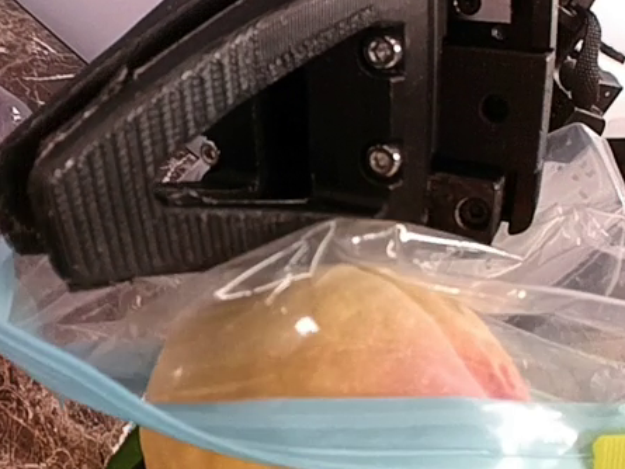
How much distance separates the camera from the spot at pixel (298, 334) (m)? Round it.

Approx. 0.07 meters.

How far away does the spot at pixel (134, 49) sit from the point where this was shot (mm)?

Approx. 71 millimeters.

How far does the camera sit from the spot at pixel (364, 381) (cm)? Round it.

Approx. 6 centimeters.

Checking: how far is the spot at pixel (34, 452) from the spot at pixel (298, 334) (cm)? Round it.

Approx. 27 centimeters.

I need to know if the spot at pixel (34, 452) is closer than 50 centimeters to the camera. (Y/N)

Y.

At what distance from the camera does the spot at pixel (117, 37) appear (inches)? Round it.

Approx. 24 inches.

